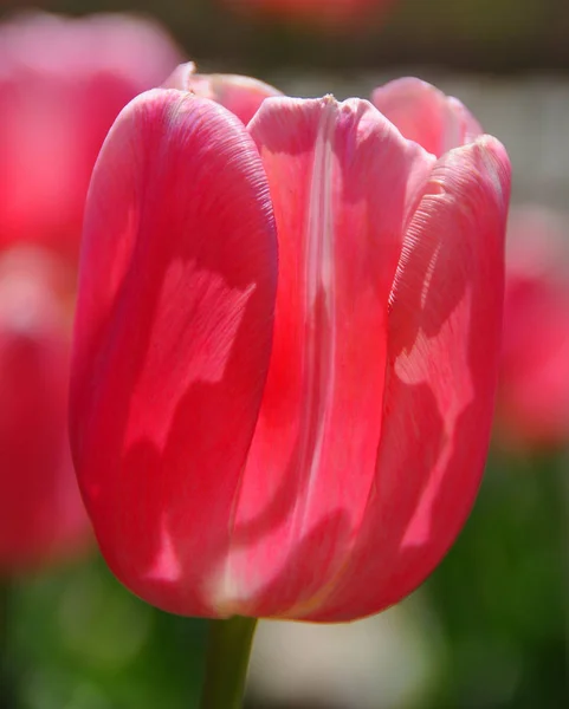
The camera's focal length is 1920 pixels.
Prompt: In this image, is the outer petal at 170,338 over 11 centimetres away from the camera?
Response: yes

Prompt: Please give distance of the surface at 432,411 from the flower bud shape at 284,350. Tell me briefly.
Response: Straight line: 2 centimetres.

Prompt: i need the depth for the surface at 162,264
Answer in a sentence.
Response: That's 23 centimetres.

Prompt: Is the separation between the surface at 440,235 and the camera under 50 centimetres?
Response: yes

